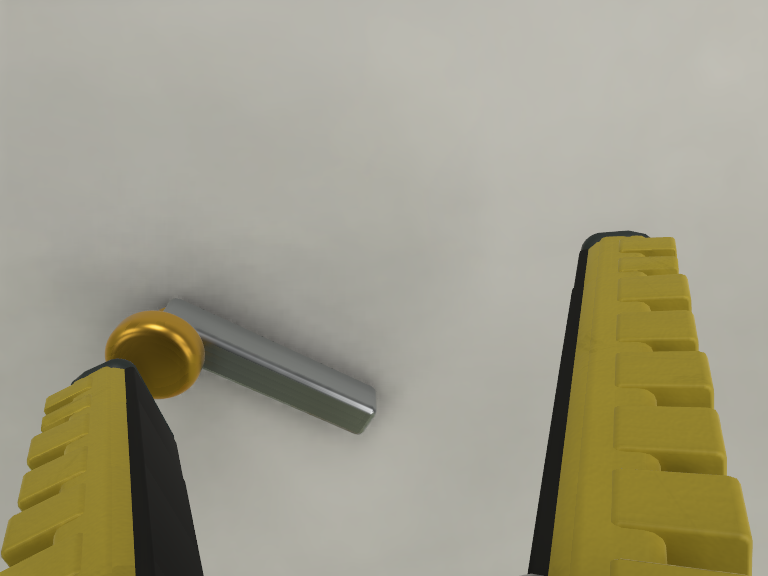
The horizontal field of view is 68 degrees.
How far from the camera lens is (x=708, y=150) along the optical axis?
176mm

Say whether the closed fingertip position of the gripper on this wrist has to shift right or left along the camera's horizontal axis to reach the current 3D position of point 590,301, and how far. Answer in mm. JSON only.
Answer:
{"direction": "right", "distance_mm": 43}

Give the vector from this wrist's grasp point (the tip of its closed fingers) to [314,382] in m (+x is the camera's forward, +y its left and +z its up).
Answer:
(0.052, 0.019, -0.017)

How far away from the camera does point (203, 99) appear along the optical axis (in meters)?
0.163

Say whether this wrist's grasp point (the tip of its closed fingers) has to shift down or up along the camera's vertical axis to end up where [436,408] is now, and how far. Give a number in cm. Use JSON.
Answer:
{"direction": "down", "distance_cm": 3.1}

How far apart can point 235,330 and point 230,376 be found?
15 mm

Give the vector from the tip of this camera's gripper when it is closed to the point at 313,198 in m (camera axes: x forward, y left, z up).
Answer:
(0.037, 0.017, 0.043)

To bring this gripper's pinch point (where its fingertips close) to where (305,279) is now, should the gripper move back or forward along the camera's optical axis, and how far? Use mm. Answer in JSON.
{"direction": "forward", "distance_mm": 49}

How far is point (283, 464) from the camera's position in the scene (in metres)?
0.223

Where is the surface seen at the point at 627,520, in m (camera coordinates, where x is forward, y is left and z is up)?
(0.062, -0.027, -0.025)

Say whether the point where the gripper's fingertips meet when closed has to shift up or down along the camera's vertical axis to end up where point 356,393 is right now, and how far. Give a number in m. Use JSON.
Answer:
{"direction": "down", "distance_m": 0.022}

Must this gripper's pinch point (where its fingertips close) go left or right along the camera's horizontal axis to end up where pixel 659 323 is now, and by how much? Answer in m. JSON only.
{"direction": "right", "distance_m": 0.049}

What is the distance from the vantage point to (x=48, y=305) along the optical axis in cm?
18.9

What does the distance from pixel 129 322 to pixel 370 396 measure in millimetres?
84

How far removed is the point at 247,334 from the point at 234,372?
0.014 m

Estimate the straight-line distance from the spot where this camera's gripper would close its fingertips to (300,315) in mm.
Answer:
60

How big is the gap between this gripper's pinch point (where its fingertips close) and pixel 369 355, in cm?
6.4

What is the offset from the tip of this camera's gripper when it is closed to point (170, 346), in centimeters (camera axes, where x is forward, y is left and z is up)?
(2.4, 5.7, -0.2)

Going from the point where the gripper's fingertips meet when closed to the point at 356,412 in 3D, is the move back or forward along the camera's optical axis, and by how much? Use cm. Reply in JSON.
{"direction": "forward", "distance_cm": 5.7}

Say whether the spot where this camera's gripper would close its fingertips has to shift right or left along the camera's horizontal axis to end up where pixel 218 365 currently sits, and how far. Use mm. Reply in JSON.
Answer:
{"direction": "left", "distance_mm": 49}
